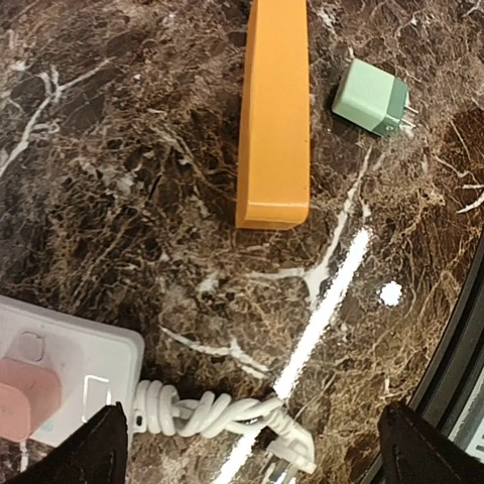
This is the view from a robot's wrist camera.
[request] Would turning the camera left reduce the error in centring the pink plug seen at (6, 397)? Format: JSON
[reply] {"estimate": "yes"}
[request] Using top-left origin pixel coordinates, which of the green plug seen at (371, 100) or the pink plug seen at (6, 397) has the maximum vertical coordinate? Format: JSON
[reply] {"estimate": "the pink plug"}
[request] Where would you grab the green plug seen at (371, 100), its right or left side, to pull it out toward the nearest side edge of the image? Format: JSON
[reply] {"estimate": "right"}
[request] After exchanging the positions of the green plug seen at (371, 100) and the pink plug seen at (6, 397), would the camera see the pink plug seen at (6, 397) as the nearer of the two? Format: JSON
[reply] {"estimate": "no"}
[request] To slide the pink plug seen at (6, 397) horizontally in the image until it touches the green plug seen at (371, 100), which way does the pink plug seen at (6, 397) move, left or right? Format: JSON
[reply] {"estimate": "right"}
